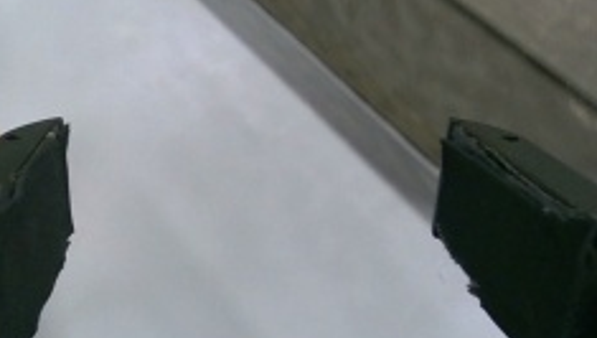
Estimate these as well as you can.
When the metal tray @ <478, 34> and the surface at <420, 245> are compared by distance to the camera, the closer is the metal tray @ <478, 34>.
From where the picture was taken, the surface at <125, 133> is about 22.5 centimeters away.
A straight line from the surface at <82, 8> to the metal tray @ <478, 34> would be 18.0 centimeters long.
